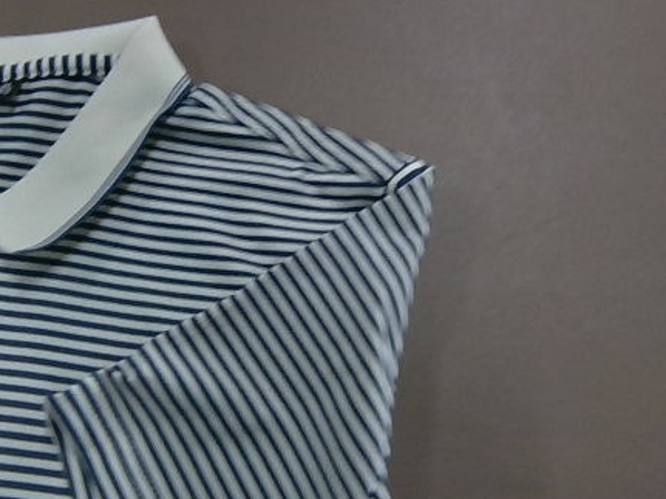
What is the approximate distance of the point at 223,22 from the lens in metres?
0.361

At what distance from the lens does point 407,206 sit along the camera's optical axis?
301 mm

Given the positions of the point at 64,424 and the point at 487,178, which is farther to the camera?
the point at 487,178

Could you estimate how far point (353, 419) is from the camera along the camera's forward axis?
0.275 metres

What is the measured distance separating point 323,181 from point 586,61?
5.52 inches

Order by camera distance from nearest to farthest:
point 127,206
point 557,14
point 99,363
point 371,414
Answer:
point 371,414 < point 99,363 < point 127,206 < point 557,14

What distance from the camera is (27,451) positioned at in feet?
0.941

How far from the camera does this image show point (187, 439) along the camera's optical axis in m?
0.285

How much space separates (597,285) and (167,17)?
244mm

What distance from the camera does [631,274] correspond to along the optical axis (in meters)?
0.309

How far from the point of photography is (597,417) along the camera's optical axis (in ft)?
0.946

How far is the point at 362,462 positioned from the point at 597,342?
11.0 centimetres

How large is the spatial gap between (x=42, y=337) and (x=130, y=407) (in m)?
0.053

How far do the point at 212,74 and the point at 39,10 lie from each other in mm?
102

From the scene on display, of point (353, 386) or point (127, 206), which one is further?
point (127, 206)

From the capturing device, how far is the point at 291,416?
28.7 centimetres

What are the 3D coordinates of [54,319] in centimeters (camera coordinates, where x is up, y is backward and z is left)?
(-3.0, -30.6, 12.1)

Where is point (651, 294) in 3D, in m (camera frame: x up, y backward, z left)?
(-0.019, -0.305, -0.134)

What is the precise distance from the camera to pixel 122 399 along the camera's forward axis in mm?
288

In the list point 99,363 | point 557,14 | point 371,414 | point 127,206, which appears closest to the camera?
point 371,414

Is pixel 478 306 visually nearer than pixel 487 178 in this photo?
Yes

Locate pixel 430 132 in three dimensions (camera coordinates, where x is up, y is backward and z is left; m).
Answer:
(0.055, -0.336, -0.045)

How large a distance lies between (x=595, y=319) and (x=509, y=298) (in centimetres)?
3.6
